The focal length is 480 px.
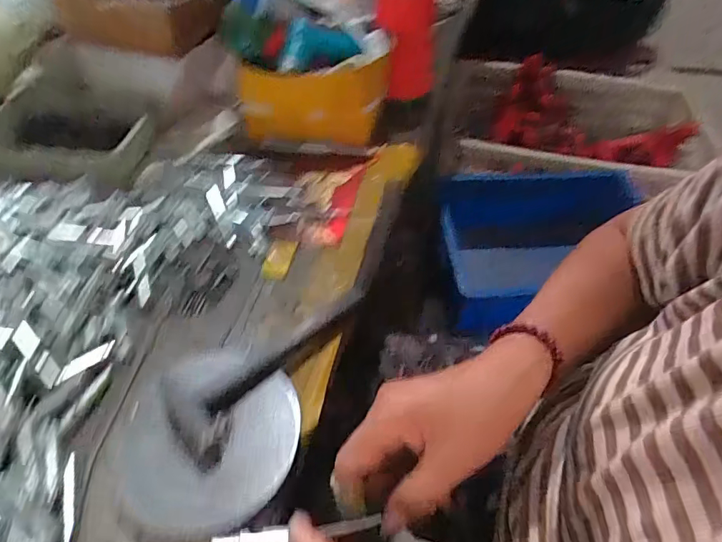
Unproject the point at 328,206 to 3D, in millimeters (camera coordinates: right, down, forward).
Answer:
(-35, -70, 518)

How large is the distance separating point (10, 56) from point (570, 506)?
812 millimetres

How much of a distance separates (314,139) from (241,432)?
0.40 meters

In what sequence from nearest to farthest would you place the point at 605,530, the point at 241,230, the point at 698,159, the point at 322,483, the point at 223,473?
the point at 605,530, the point at 223,473, the point at 241,230, the point at 322,483, the point at 698,159

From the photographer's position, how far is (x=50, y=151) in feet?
1.76

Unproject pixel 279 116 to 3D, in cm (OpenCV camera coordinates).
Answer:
(-10.1, -19.1, 59.6)

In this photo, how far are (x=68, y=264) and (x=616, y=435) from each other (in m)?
0.43

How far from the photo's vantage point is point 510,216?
1.09 m

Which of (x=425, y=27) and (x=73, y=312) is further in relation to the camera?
(x=425, y=27)

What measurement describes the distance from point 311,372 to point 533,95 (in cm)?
132.0

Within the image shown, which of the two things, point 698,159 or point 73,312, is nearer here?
point 73,312

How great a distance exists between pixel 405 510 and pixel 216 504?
0.389 feet

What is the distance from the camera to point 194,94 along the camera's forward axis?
686 millimetres

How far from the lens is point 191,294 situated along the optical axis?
430mm

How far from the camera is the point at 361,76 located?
55.9 cm

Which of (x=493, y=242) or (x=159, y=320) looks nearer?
(x=159, y=320)

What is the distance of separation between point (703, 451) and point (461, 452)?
12.2 centimetres

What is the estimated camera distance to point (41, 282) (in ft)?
1.28

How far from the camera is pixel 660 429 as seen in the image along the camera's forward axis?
0.26 metres

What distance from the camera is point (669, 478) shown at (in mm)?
250

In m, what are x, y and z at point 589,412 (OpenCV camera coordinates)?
(0.150, 0.093, 0.314)

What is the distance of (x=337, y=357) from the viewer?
39.0cm

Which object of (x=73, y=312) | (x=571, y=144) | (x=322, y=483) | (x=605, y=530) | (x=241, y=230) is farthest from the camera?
(x=571, y=144)
